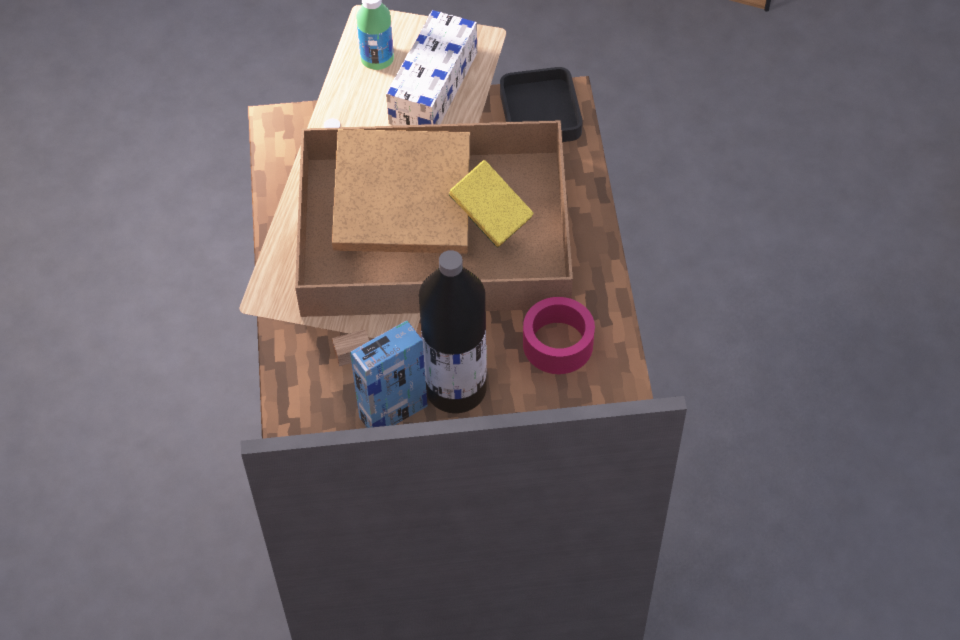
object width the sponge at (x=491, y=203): 0.07 m
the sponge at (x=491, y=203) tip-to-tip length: 0.11 m
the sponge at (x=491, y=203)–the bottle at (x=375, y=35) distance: 0.40 m
